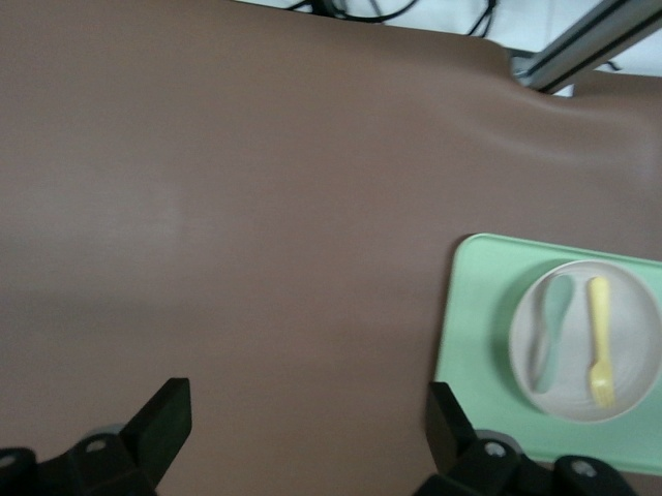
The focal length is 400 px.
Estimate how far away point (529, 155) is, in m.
0.497
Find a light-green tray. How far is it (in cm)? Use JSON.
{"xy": [494, 268], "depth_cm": 49.0}
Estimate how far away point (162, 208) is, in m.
0.461
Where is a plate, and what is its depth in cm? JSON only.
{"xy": [635, 322], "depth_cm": 49.1}
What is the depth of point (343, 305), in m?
0.479
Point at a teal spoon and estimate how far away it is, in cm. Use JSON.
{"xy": [557, 299], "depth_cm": 48.1}
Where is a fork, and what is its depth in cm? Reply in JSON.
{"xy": [601, 377], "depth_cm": 47.9}
